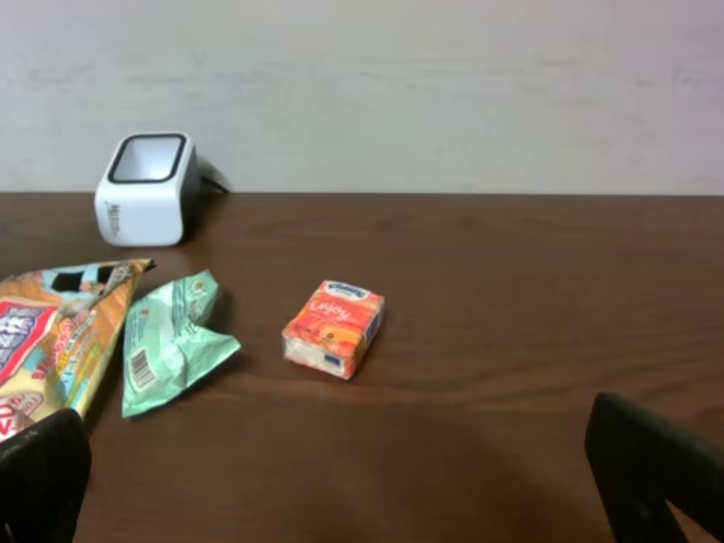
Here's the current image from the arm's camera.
### Which direction in the camera image, left or right, would you advise sending the gripper so it ends up farther from the small green tissue pack at (175, 349)?
right

### With the gripper at the image centre, which of its sides is more likely to bump the barcode at (142, 376), right or left?
left

### Pushing the small green tissue pack at (175, 349) rightward: does that bring it nearer the image centre?
yes

